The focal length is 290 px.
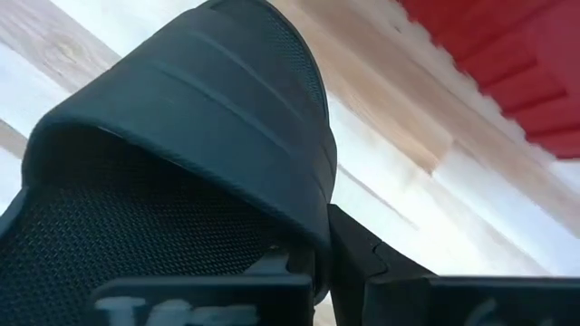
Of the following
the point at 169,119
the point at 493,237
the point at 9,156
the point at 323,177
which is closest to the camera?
the point at 169,119

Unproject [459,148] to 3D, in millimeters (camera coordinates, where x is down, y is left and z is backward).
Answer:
(-15, -158, -276)

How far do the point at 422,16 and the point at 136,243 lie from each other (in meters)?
0.296

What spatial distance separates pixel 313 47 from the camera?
0.847ft

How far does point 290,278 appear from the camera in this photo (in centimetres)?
3.6

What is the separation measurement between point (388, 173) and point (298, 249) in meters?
0.209

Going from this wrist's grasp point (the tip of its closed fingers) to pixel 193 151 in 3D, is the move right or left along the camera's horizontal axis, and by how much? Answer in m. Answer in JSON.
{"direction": "left", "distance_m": 0.034}

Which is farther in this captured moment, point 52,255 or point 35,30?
point 35,30

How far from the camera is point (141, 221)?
10.6 centimetres

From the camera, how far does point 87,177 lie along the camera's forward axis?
0.102 metres

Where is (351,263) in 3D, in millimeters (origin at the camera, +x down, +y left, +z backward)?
(23, -14, -68)

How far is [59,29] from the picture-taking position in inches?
8.84

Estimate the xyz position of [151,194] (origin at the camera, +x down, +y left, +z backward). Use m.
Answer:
(0.011, 0.053, -0.112)

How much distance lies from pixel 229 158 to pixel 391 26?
26.5 centimetres

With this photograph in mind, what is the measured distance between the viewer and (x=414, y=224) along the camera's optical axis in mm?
260

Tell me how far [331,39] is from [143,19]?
15.8 cm

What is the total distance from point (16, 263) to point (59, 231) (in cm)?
1.2

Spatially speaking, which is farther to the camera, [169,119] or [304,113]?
[304,113]

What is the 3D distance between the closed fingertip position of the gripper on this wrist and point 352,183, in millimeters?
149

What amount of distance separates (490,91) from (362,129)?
135 mm

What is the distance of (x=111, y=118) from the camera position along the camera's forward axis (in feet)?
0.219

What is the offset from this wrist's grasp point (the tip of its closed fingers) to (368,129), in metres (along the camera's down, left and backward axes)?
(-0.050, -0.059, -0.154)

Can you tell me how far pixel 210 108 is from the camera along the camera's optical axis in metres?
0.080

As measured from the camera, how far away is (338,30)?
0.266m

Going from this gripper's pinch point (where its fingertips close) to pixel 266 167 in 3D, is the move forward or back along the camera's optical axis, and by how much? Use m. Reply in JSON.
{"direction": "back", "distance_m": 0.028}

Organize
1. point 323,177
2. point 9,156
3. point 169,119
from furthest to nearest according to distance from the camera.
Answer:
point 9,156 > point 323,177 > point 169,119
